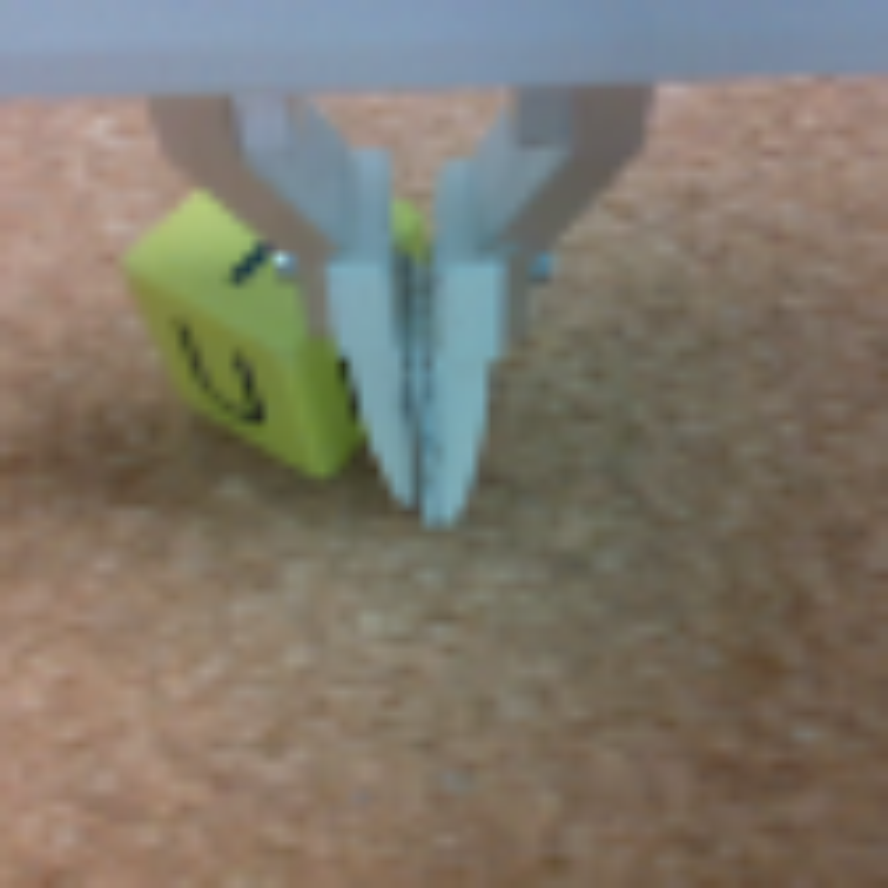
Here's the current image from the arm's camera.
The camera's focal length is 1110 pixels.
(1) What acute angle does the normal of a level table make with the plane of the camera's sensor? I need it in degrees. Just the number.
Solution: 57
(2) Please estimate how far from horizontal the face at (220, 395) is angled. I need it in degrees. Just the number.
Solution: 88
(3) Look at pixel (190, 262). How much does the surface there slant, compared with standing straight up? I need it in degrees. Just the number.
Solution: 83
